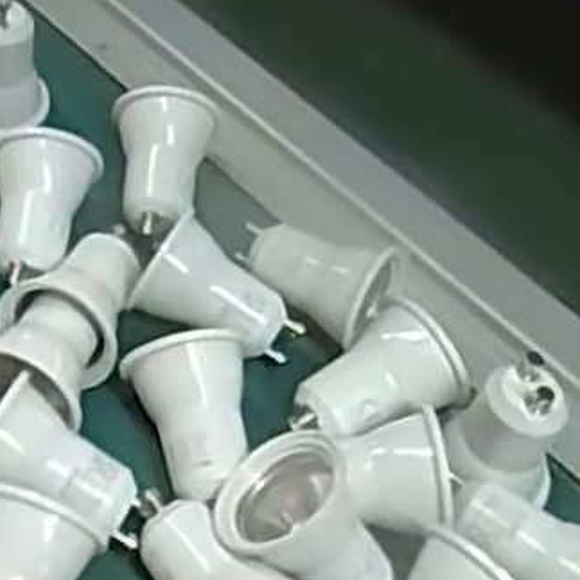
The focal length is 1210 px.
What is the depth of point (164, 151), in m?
0.360
